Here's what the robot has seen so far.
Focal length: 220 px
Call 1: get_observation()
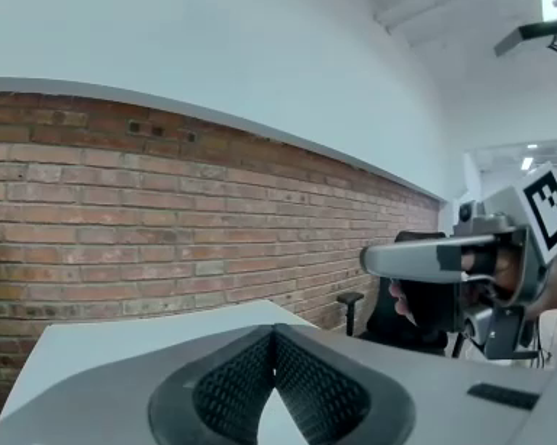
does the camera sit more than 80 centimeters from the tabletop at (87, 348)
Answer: no
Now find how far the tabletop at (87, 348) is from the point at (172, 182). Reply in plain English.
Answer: The point at (172, 182) and the tabletop at (87, 348) sit about 54.6 centimeters from each other.
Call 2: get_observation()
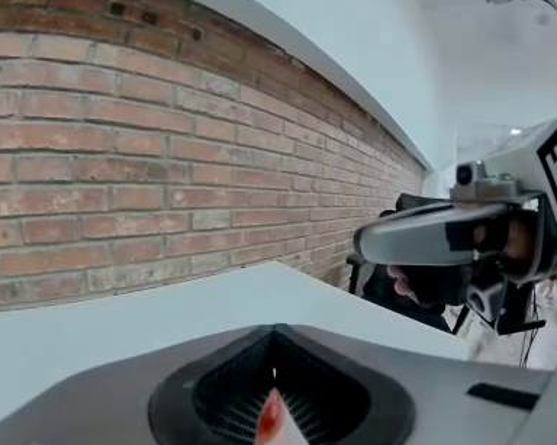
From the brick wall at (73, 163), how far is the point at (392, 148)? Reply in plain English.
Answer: The distance from the brick wall at (73, 163) to the point at (392, 148) is 169.4 centimeters.
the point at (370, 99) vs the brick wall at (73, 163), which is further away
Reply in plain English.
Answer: Between the point at (370, 99) and the brick wall at (73, 163), the one lying at greater depth is the point at (370, 99).
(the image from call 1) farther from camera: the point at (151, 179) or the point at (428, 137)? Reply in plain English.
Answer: Of the point at (151, 179) and the point at (428, 137), the more remote from the camera is the point at (428, 137).
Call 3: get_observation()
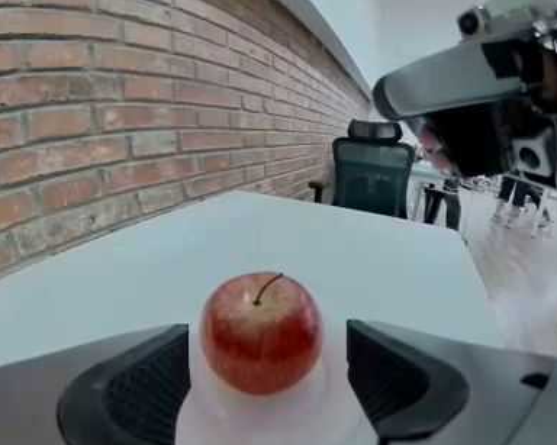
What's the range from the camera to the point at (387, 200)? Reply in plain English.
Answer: The depth of the point at (387, 200) is 123.4 centimeters.
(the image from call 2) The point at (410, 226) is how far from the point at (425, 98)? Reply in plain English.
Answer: The segment joining the point at (425, 98) and the point at (410, 226) has a length of 214.8 centimeters.
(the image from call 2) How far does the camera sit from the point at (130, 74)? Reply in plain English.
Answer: In camera coordinates, the point at (130, 74) has a depth of 34.1 centimeters.
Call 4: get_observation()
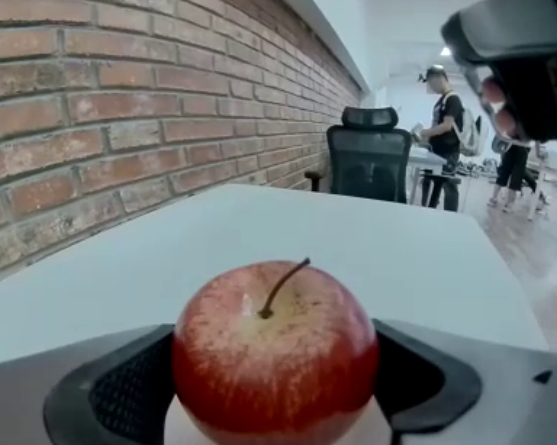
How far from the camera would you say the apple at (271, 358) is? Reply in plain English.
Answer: The depth at the apple at (271, 358) is 6.6 centimeters.
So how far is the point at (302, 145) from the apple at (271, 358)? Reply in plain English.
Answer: The 3D distance between the point at (302, 145) and the apple at (271, 358) comes to 109.0 centimeters.
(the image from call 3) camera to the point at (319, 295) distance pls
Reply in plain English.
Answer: From the lens, the point at (319, 295) is about 23.5 centimeters away.
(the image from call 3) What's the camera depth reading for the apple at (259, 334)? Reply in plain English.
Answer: Relative to the camera, the apple at (259, 334) sits at a depth of 10.4 centimeters.
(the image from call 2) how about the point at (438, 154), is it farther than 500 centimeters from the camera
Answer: no
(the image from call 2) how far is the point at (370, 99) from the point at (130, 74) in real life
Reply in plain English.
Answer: Going straight from the point at (130, 74) to the point at (370, 99) covers 87.6 centimeters.
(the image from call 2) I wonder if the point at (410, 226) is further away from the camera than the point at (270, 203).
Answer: no
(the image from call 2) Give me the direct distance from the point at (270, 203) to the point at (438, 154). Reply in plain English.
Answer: Straight-line distance, the point at (270, 203) to the point at (438, 154): 285.1 centimeters.
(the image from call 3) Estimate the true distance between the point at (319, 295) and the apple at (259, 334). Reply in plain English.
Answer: The apple at (259, 334) lies at a distance from the point at (319, 295) of about 14.4 centimeters.
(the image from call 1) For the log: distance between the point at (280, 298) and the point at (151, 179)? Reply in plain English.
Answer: As the crow flies, the point at (280, 298) to the point at (151, 179) is 70.4 centimeters.
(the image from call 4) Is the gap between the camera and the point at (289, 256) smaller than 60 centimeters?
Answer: yes
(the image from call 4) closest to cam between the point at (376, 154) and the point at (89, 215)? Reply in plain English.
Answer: Between the point at (376, 154) and the point at (89, 215), the one closer to the camera is the point at (89, 215).
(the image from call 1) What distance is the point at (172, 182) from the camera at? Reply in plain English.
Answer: The point at (172, 182) lies at roughly 67.0 centimeters from the camera.
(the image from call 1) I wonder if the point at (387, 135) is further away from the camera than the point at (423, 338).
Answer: yes
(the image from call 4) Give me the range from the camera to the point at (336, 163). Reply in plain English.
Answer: The distance from the camera to the point at (336, 163) comes out to 126.1 centimeters.
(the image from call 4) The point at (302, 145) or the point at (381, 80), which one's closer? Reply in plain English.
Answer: Measured from the camera, the closer of the point at (381, 80) and the point at (302, 145) is the point at (302, 145).
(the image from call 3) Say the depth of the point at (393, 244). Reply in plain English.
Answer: Looking through the camera, the point at (393, 244) is about 34.2 centimeters away.
